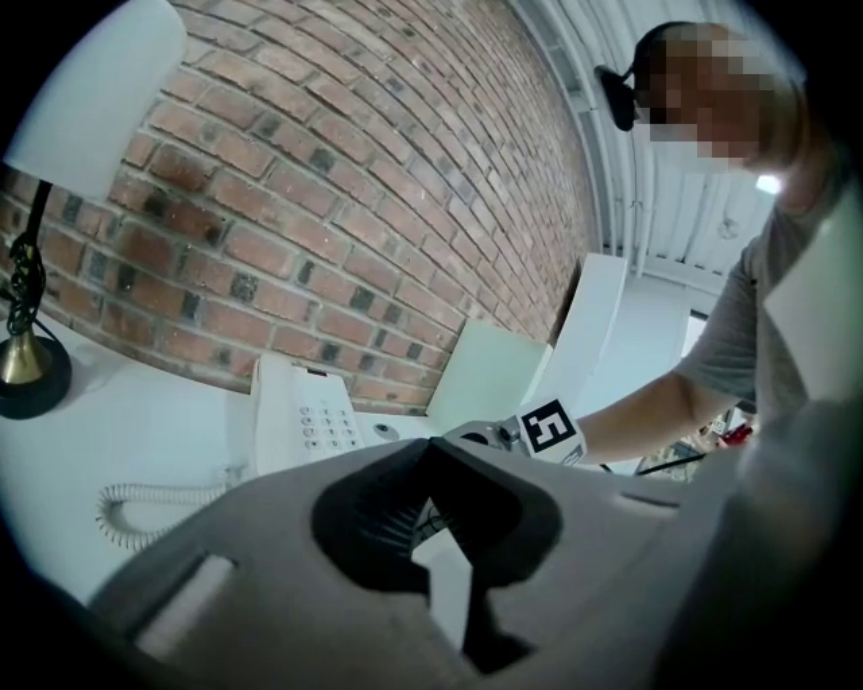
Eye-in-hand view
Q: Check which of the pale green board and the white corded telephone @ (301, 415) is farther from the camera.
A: the pale green board
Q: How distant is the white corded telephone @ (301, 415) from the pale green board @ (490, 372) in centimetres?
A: 42.0 centimeters
